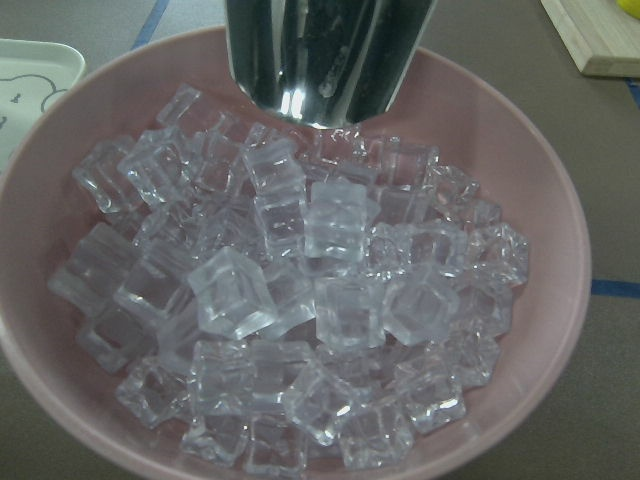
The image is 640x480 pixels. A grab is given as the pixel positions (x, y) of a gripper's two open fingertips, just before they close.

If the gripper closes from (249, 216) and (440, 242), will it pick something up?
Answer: Yes

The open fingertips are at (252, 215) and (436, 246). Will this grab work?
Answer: Yes

